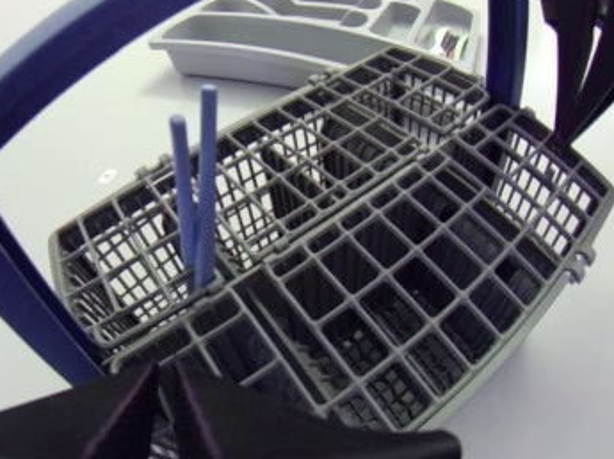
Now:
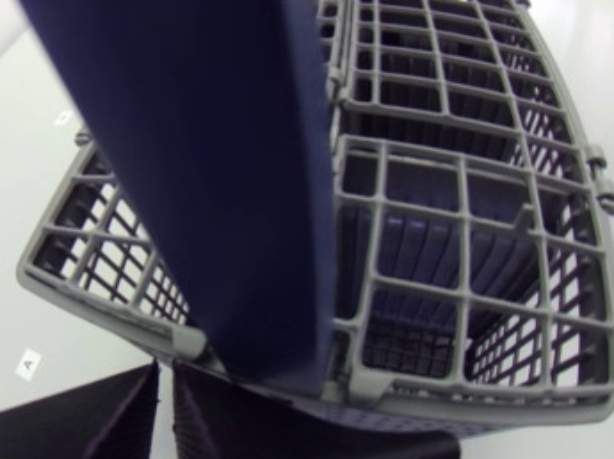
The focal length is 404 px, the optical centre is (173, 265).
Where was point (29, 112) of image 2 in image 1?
[76, 160]
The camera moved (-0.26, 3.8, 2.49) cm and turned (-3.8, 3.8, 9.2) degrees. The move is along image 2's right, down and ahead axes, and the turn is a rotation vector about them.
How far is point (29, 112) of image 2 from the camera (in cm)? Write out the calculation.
Match in image 1: (76, 160)
Lens distortion: too large to triangulate
Depth by eye ≈ 38.9 cm
